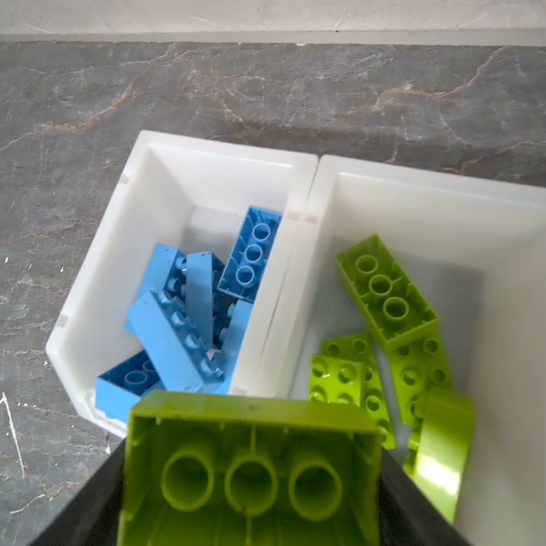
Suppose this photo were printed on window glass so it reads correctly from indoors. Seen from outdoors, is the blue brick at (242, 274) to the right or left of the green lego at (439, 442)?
right

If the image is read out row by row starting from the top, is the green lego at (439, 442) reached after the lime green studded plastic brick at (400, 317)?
yes

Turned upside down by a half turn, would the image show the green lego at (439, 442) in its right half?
no

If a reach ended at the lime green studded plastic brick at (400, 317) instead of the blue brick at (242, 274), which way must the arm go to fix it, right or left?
left

